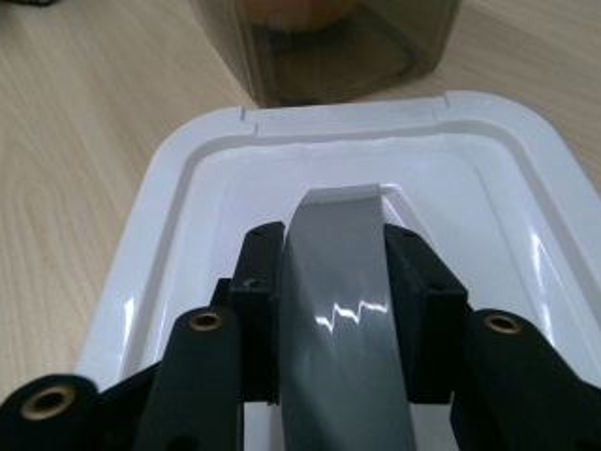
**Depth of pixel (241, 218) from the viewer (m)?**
0.163 meters.

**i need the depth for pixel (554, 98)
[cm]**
24.5 centimeters.

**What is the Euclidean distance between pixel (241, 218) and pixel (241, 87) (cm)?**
13.9 centimeters.

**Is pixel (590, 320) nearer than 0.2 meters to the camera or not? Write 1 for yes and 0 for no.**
1

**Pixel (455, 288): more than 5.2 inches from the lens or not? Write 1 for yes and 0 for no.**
0

